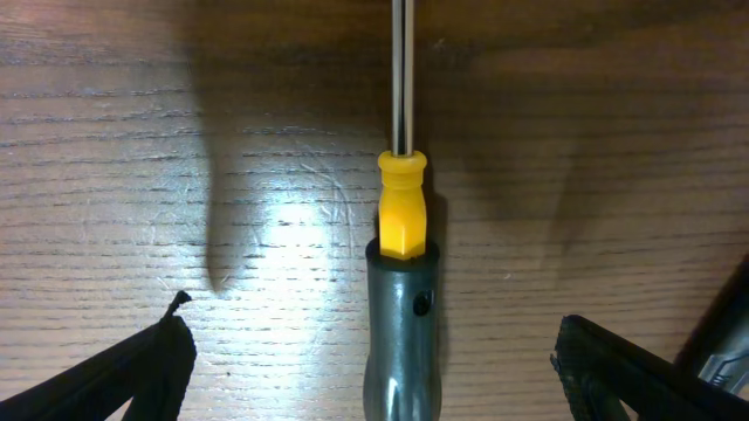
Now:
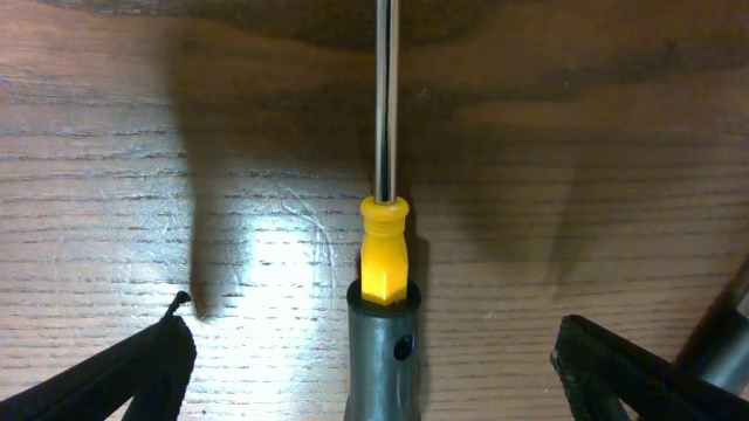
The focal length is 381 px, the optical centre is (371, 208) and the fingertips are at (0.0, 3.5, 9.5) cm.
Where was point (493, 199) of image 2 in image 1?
[511, 154]
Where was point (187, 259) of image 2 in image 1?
[208, 220]
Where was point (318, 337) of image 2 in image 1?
[338, 298]
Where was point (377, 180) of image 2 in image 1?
[394, 132]
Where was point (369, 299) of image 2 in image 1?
[388, 254]
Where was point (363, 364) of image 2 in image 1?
[382, 320]
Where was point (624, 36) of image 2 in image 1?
out of view
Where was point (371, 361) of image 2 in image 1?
[391, 317]
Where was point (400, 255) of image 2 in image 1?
[419, 209]
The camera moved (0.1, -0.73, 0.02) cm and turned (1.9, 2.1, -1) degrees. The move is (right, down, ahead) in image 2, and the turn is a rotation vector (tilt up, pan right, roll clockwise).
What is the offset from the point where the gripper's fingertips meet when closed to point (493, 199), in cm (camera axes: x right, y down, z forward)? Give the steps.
In image 1: (511, 154)
Lens distortion: small
Without the rotation = (511, 154) rotated by (-1.9, -2.1, 1) degrees = (496, 170)
Disparity in y = 170 - 199 = -29 px
Pixels from centre = 170 - 208 = -38 px
Depth = (focal length · move down - pixels from centre · move ahead) / disparity = (381 · (-0.73) - (-38) · 0.02) / (-29) = (-278.13 - (-0.76)) / (-29) = -277.37 / (-29) = 9.6 cm
Right of the camera = (x - centre x) · depth / focal length = (493 - 371) · 9.6 / 381 = 3.1 cm
Down from the camera = (y - centre y) · depth / focal length = (199 - 208) · 9.6 / 381 = -0.2 cm
Offset = (right, down, depth) - fingertips = (3.1, -0.2, 9.6) - (0.0, 3.5, 9.5) = (3.1, -3.7, 0.1) cm
Between the fingers? no
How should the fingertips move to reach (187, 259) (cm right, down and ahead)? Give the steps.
In image 1: (208, 220)
Lens distortion: small
Without the rotation = (208, 220) rotated by (-1.9, -2.1, 1) degrees = (191, 230)
Disparity in y = 230 - 259 = -29 px
Pixels from centre = 230 - 208 = 22 px
Depth = (focal length · move down - pixels from centre · move ahead) / disparity = (381 · (-0.73) - 22 · 0.02) / (-29) = (-278.13 - 0.44) / (-29) = -278.57 / (-29) = 9.6 cm
Right of the camera = (x - centre x) · depth / focal length = (187 - 371) · 9.6 / 381 = -4.6 cm
Down from the camera = (y - centre y) · depth / focal length = (259 - 208) · 9.6 / 381 = 1.3 cm
Offset = (right, down, depth) - fingertips = (-4.6, 1.3, 9.6) - (0.0, 3.5, 9.5) = (-4.6, -2.2, 0.1) cm
Between the fingers? no
